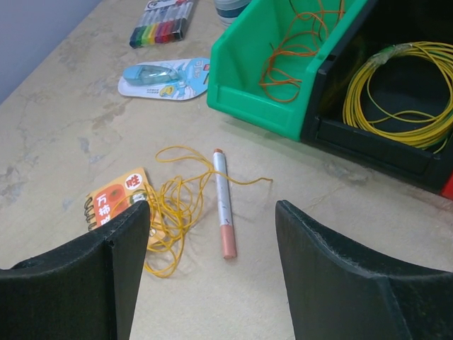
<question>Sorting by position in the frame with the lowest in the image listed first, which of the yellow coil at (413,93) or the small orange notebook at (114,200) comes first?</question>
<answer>the small orange notebook</answer>
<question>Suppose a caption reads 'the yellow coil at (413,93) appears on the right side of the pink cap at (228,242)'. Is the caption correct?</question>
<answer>yes</answer>
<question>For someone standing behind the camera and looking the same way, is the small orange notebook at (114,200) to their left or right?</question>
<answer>left</answer>
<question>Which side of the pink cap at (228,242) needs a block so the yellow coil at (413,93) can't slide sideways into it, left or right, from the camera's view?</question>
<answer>right</answer>
